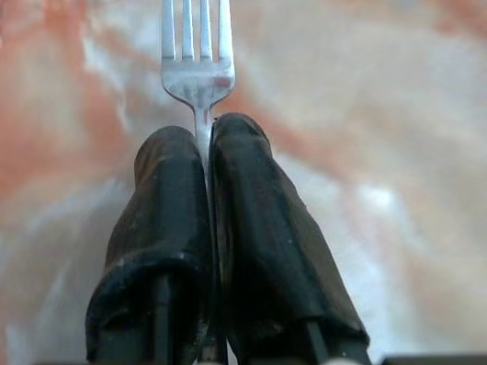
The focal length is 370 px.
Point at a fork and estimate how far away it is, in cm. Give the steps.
Location: (199, 83)
Opposite edges: (161, 69), (233, 69)
Span in the image = 233 − 161 = 72 px
Physical span ≈ 2.5 cm
Distance from the camera = focal length × physical span / span in the image = 370 × 2.5 / 72 = 12.8 cm
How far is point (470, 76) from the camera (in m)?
0.177
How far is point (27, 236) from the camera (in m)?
0.121
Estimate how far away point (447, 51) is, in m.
0.189
